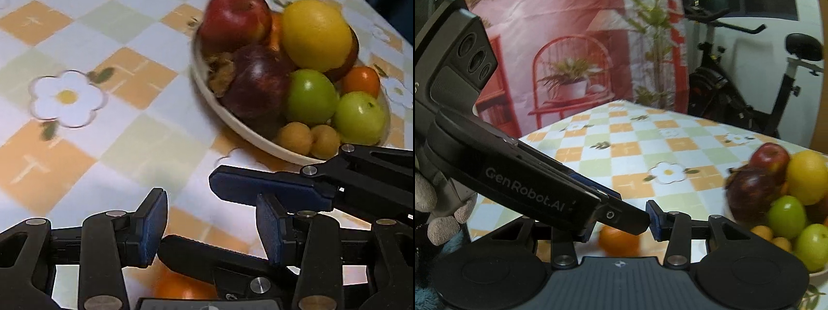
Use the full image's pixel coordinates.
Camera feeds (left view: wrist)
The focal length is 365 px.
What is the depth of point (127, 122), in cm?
24.8
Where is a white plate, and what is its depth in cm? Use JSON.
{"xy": [245, 129], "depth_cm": 24.0}
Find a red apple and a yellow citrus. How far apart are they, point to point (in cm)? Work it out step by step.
Red apple: at (237, 20), depth ≈ 28.0 cm
Yellow citrus: at (317, 35), depth ≈ 26.7 cm
Offset across the image ≈ 6.3 cm
Depth offset = 28.0 − 26.7 = 1.3 cm
Distance = √(offset across the image² + depth offset²) = √(6.3² + 1.3²) = 6.4 cm
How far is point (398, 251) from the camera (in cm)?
7.6
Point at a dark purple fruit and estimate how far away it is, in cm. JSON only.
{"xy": [258, 86], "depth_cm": 23.3}
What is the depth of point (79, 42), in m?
0.290
